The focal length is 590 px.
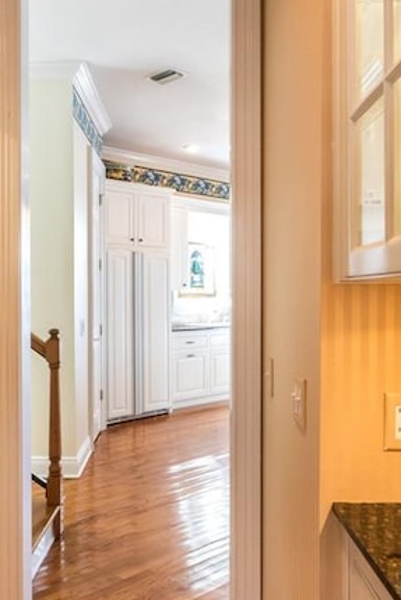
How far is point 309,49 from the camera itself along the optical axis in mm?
1327

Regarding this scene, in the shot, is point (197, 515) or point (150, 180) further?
point (150, 180)

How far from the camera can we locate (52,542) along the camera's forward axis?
314cm

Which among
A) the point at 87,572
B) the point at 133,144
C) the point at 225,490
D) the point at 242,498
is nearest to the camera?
the point at 242,498

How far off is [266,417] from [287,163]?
865 mm

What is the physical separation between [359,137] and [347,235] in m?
0.19

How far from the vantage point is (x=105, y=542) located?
3.18 m

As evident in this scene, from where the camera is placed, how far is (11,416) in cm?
209

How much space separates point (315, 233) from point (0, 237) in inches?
49.2

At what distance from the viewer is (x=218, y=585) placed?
2739 mm

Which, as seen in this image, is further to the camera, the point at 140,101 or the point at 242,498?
the point at 140,101

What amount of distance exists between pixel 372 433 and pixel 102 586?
1961mm

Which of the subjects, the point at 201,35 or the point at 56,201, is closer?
the point at 201,35

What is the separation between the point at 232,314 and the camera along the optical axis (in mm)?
2094

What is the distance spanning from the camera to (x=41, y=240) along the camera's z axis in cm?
413

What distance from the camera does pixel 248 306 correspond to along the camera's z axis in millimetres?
2075

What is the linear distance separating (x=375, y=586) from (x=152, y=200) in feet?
18.4

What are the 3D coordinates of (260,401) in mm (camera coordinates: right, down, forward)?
(203, 347, 2080)

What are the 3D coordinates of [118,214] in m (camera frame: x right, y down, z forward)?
(-0.85, -0.88, 5.88)

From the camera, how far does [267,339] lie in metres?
1.99

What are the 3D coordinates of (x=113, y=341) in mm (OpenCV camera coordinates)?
(-877, 398, 5847)

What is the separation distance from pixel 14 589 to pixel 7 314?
0.98m

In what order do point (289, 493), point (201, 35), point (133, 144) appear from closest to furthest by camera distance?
point (289, 493)
point (201, 35)
point (133, 144)
